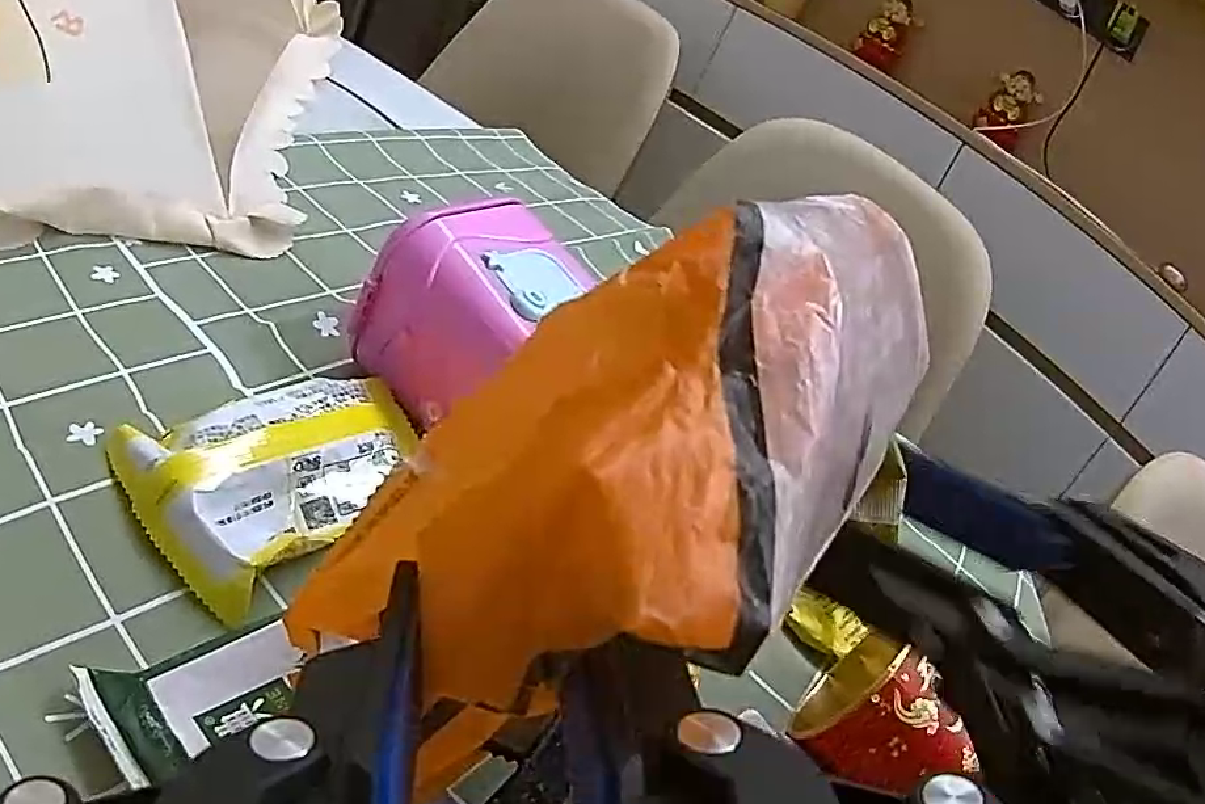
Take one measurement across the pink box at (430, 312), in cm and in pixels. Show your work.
True size ≈ 9.3 cm
Edge pixels: (367, 369), (538, 218)
Size in pixels = √((538 − 367)² + (369 − 218)²) = 228 px
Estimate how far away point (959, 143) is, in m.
0.948
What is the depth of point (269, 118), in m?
0.510
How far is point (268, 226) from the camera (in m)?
0.397
